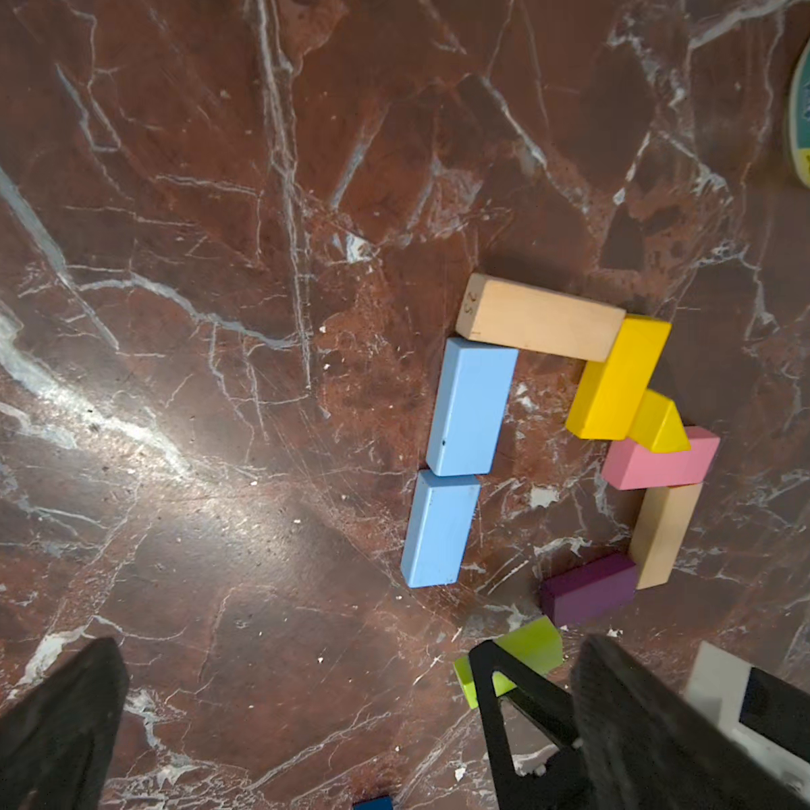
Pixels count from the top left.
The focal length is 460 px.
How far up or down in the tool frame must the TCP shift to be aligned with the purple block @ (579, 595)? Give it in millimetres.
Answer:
Move 141 mm down.
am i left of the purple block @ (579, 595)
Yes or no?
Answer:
yes
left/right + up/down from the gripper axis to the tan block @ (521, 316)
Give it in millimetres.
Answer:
It's 73 mm right and 31 mm up in the gripper's frame.
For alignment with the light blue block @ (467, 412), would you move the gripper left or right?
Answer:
Right, I think.
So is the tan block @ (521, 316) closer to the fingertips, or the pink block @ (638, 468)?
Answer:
The tan block is the nearer one.
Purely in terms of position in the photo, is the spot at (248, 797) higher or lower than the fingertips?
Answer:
In the photo, the spot at (248, 797) appears lower than the fingertips.
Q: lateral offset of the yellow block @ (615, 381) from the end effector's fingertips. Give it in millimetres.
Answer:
Probably 131 mm right.
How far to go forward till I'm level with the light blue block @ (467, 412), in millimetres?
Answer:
Around 121 mm to go.
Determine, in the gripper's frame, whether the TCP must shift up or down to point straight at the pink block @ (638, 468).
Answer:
Shift down.
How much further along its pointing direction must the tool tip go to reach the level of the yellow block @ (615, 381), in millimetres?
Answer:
Looks like 142 mm.
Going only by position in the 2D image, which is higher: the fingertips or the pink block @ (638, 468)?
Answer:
The pink block @ (638, 468) is higher in the 2D image.
